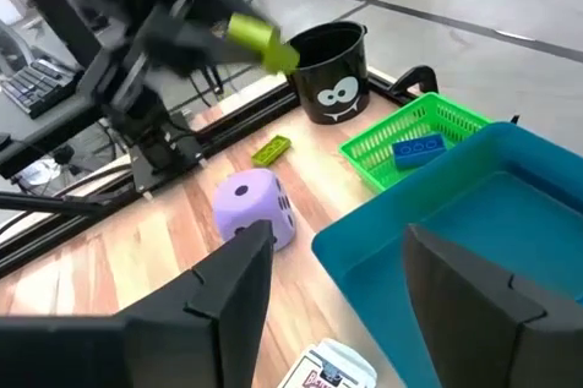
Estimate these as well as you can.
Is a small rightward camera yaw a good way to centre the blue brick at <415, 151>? Yes
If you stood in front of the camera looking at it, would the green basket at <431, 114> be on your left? Yes
